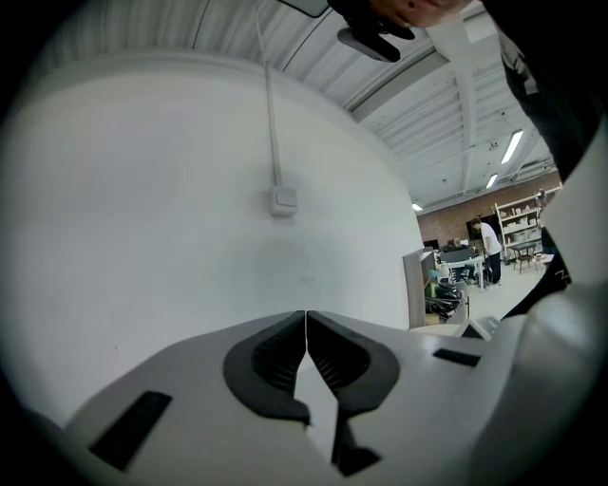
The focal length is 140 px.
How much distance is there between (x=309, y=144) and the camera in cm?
62.5

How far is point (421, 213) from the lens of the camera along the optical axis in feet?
15.967

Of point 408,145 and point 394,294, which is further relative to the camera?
point 408,145

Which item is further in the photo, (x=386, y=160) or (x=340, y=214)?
(x=386, y=160)

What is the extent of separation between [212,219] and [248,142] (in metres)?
0.317

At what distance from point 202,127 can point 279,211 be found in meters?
0.403

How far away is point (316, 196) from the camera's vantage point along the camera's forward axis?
22.61 inches

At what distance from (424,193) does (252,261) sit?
5214mm

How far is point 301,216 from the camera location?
0.507 meters

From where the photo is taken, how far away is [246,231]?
0.385m

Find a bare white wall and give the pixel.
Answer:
(170, 191)

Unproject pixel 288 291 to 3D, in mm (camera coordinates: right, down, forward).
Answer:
(-50, 151, 422)

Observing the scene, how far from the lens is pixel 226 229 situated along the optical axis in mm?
354

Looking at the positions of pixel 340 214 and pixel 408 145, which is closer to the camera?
pixel 340 214

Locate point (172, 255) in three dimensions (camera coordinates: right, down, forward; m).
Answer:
(-0.309, 0.032, 0.265)

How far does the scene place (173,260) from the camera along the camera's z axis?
265mm

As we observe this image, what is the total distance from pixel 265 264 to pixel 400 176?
2187 millimetres

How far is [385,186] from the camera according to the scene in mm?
1135
